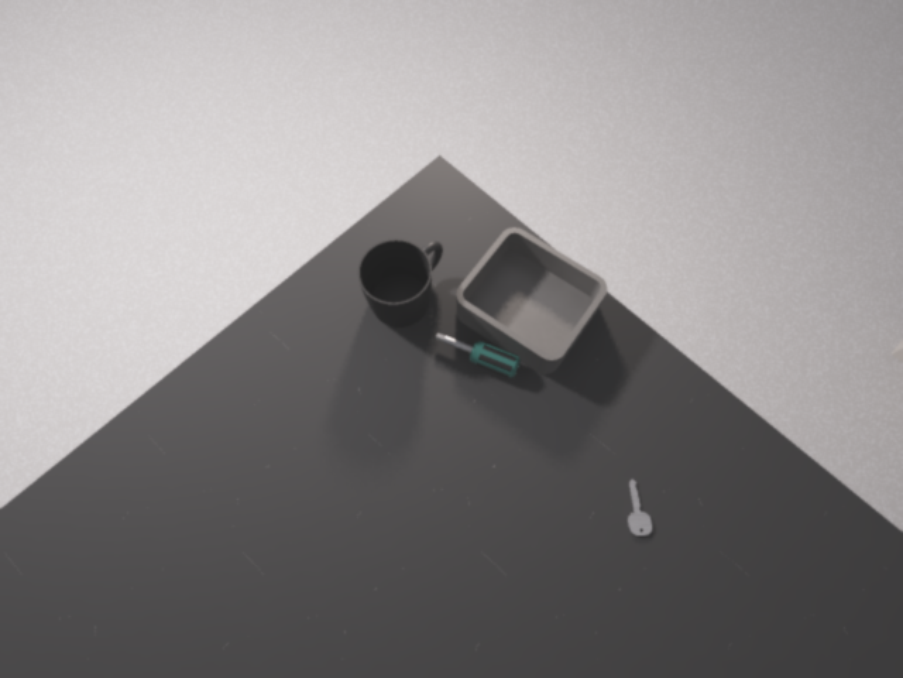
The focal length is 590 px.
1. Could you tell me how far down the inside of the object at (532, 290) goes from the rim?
Approximately 4 centimeters.
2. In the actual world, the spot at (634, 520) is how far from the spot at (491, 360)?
Approximately 21 centimeters.
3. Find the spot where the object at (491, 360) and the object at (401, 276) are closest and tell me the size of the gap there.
Approximately 3 centimeters.
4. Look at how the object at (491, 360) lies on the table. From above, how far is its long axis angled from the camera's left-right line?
Approximately 23 deg.
